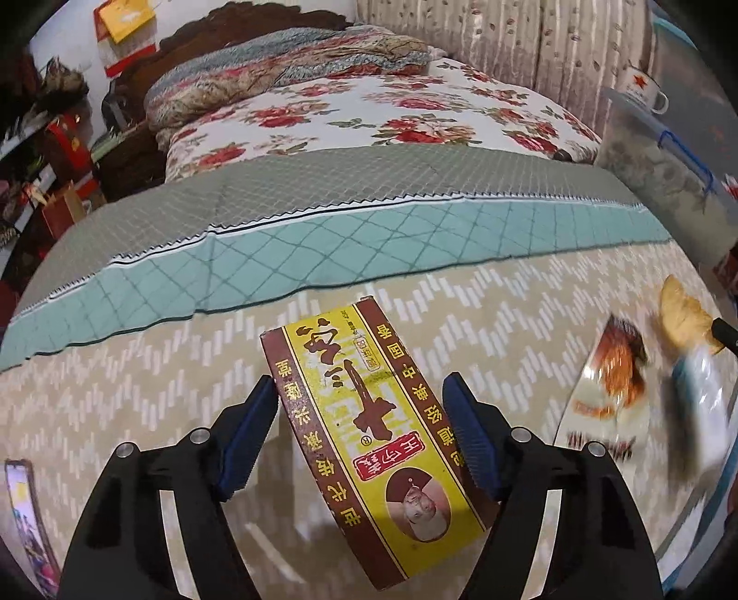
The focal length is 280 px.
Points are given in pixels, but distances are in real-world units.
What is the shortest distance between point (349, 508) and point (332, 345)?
6.8 cm

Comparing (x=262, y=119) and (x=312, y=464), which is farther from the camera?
(x=262, y=119)

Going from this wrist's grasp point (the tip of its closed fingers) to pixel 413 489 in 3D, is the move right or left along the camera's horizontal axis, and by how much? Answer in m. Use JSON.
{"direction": "right", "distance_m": 0.019}

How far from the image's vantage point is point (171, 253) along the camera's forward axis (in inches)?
7.83

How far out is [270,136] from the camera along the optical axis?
52.4cm

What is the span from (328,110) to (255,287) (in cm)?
69.0

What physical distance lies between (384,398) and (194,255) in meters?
0.185

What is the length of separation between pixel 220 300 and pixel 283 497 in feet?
0.410

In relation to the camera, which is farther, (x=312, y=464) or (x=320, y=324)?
(x=320, y=324)

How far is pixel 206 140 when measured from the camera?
22.23 inches

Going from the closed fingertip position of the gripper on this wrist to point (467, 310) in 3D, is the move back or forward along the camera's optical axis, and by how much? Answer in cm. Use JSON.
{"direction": "forward", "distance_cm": 3.6}

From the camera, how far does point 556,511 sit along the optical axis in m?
0.094

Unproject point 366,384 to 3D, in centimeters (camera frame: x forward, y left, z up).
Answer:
(11.2, -0.2, -3.0)

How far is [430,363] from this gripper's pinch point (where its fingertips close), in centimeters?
4.1

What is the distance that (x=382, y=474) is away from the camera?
90mm

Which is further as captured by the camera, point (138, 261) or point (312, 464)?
point (138, 261)

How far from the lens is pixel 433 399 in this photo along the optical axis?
0.355 feet

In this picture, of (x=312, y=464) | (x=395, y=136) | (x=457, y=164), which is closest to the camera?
(x=312, y=464)

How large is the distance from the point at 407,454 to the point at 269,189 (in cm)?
25.9

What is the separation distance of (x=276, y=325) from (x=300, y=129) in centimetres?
57.1

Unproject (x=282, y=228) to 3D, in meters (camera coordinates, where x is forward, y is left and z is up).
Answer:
(0.212, 0.062, 0.065)

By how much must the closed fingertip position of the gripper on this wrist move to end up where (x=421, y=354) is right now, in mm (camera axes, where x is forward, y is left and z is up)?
(20, -33, 11)

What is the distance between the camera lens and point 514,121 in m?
0.610

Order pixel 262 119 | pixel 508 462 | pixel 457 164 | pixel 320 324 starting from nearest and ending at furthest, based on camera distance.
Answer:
pixel 508 462 < pixel 320 324 < pixel 457 164 < pixel 262 119

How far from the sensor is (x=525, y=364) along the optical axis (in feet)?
0.475

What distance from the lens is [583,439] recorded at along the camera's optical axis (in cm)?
11.5

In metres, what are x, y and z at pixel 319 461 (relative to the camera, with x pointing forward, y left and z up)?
(0.093, 0.016, -0.056)
